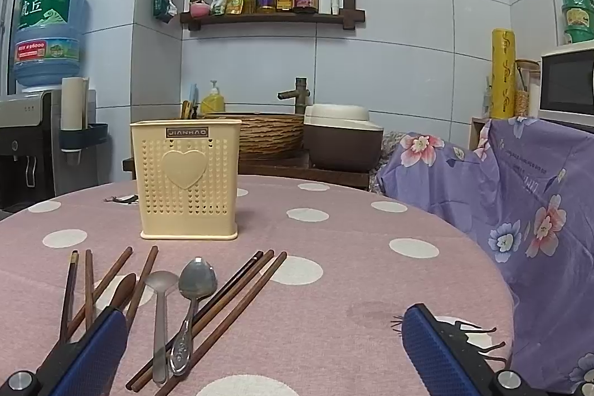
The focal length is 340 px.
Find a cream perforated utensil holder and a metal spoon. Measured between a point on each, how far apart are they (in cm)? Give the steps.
Cream perforated utensil holder: at (187, 161), depth ≈ 41.6 cm
Metal spoon: at (196, 279), depth ≈ 32.0 cm
Offset in the image plane ≈ 13.1 cm
Depth offset = 41.6 - 32.0 = 9.6 cm
Total distance = √(offset in the image plane² + depth offset²) = √(13.1² + 9.6²) = 16.2 cm
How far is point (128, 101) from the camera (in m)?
1.081
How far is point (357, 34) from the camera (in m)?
1.231
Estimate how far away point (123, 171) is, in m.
1.158
